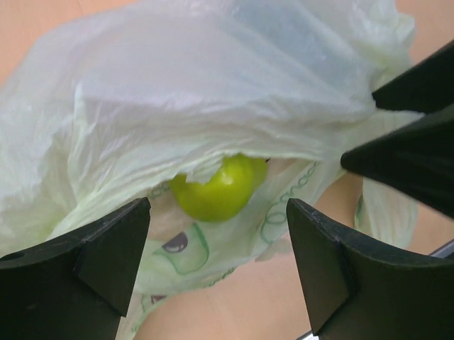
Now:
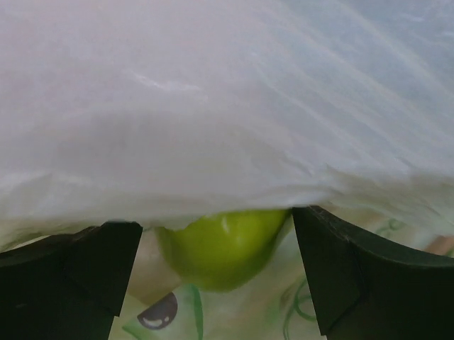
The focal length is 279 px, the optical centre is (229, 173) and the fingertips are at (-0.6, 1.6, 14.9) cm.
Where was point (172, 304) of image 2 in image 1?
[184, 238]
